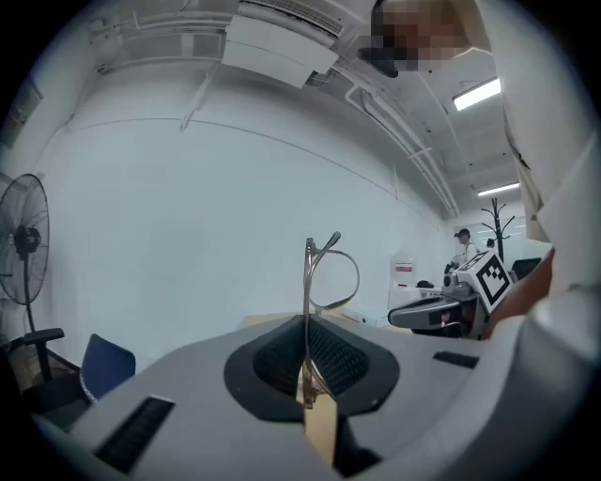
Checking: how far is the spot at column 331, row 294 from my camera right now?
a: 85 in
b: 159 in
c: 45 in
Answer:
c
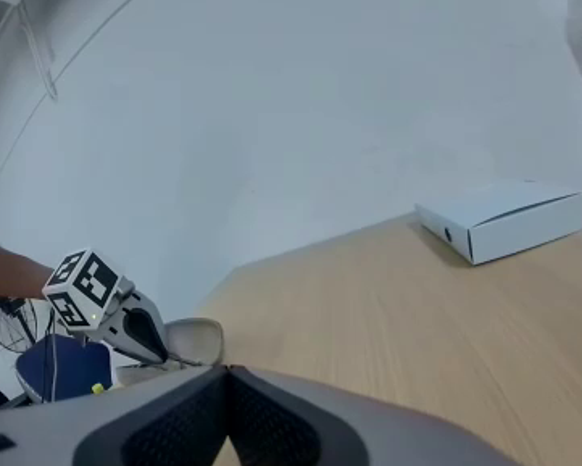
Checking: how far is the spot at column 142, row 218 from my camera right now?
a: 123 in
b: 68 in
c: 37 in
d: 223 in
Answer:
c
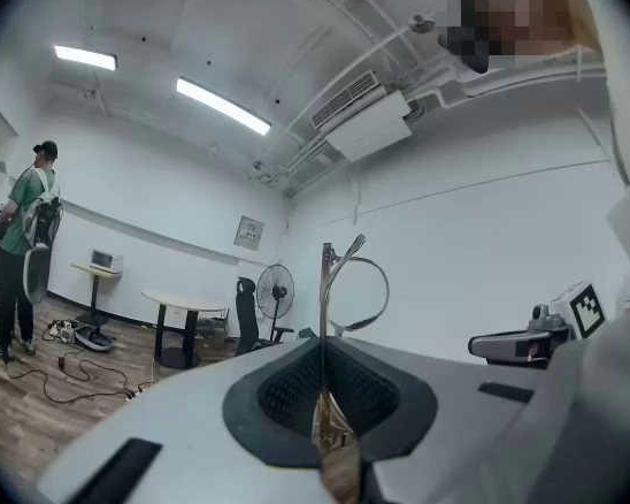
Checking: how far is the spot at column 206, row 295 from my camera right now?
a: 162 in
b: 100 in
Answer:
b
